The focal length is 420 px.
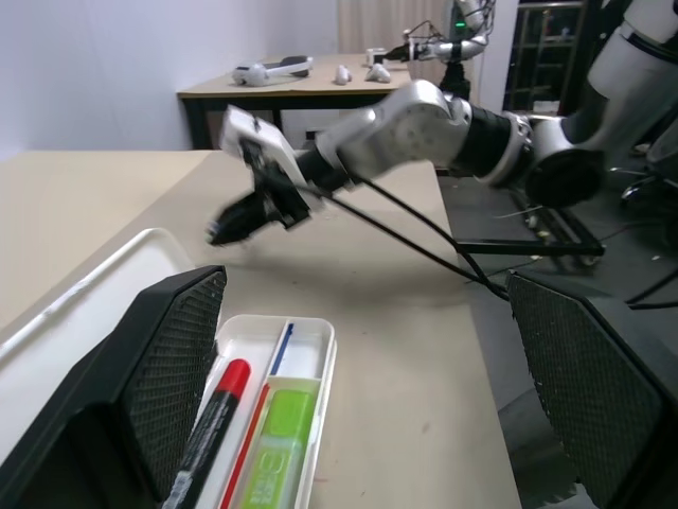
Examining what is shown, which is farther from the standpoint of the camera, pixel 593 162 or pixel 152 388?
pixel 593 162

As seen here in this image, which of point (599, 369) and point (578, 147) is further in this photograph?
point (578, 147)

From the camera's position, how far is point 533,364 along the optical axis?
0.092 m

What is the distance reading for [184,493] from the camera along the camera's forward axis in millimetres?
209

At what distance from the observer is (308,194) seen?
0.371 meters

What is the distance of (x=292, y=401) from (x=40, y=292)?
0.970 ft

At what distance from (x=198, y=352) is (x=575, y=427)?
73 mm

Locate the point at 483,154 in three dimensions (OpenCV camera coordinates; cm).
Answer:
(12.8, -9.0, 36.6)

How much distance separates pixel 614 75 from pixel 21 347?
435 mm

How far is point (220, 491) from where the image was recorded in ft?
0.710

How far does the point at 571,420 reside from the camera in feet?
0.248

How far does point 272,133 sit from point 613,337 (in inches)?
13.56

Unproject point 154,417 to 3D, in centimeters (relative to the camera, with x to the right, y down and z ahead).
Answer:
(-2.9, 2.5, 6.5)

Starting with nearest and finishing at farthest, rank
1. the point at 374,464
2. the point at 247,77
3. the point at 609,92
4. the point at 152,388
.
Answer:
the point at 152,388
the point at 374,464
the point at 609,92
the point at 247,77

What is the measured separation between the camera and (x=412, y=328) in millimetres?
333

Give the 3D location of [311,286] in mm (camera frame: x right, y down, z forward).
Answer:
(-24, 29, 385)

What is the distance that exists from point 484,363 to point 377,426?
0.317 feet

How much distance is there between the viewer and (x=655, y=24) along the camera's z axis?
0.292m

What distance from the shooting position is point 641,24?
0.983 feet

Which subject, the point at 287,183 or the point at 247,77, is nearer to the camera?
the point at 287,183

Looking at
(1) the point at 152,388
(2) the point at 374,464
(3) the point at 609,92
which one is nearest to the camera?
(1) the point at 152,388

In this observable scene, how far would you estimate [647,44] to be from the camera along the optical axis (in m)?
0.300

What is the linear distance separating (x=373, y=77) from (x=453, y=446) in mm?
1253
